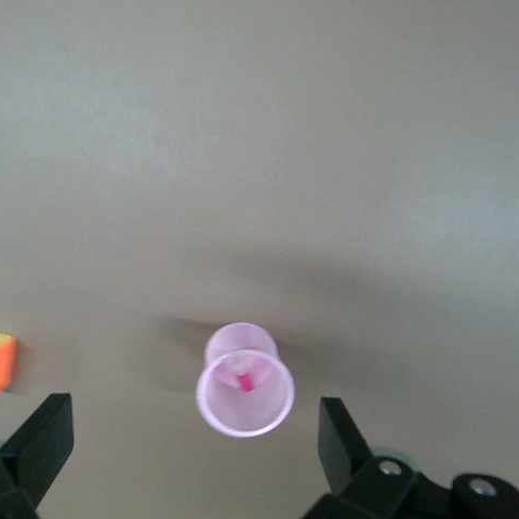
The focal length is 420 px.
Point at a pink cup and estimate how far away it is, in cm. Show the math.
Pixel: (244, 391)
Edge pixels: (236, 436), (259, 328)
Size in the image = sqrt((259 - 236)^2 + (436 - 328)^2) = 110 px
Real size ≈ 11.7 cm
Distance = focal length * real size / size in the image = 420 * 11.7 / 110 = 44.7 cm
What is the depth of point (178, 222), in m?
0.47
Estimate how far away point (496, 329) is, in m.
0.49
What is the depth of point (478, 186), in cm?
46.3
